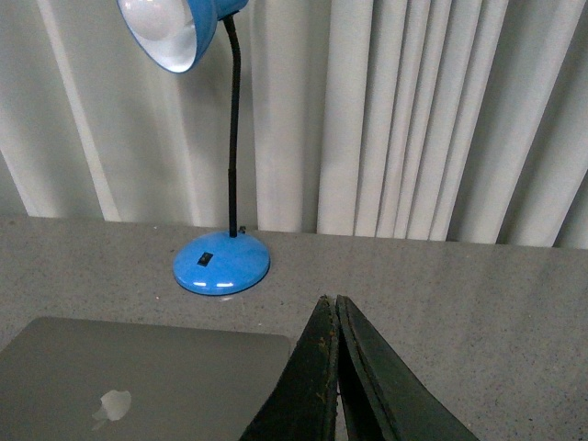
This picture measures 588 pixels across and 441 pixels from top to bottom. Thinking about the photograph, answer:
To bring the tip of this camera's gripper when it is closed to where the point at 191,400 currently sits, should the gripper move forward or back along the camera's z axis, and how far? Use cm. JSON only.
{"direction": "forward", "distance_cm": 24.7}

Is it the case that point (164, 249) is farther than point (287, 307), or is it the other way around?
point (164, 249)

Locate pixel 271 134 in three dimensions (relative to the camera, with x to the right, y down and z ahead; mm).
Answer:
(-33, -132, 533)

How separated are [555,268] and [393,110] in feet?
1.125

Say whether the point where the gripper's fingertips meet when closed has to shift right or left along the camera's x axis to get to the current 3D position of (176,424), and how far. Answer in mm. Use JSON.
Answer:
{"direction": "left", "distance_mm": 114}

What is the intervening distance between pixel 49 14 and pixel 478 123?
1.971 ft

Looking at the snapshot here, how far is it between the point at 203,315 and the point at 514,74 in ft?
1.677

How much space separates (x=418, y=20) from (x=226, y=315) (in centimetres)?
42.5

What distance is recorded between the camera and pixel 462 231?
0.623 metres

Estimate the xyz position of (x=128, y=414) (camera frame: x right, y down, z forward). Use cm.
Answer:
(-15.4, 17.6, 33.5)

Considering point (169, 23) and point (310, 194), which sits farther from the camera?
point (310, 194)

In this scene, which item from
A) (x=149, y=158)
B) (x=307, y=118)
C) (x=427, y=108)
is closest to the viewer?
(x=427, y=108)

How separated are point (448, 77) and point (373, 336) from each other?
0.475 metres

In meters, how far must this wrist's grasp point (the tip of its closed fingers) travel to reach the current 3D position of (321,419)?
0.042

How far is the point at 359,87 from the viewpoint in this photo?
0.479 meters

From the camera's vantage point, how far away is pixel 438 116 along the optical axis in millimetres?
495

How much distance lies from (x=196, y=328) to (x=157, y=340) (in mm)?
46

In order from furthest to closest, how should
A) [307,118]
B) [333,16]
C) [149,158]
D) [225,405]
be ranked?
1. [149,158]
2. [307,118]
3. [333,16]
4. [225,405]

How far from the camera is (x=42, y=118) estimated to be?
589mm

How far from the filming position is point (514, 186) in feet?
1.803

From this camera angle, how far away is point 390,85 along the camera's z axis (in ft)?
1.559

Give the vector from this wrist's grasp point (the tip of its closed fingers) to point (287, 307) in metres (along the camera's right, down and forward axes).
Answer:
(-0.017, 0.083, 0.369)

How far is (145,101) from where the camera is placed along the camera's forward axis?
1.845ft

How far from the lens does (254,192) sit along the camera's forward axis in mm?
618

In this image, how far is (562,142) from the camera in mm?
511

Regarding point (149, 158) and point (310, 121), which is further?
point (149, 158)

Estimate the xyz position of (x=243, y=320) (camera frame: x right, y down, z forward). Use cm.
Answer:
(-6.2, 11.7, 44.9)
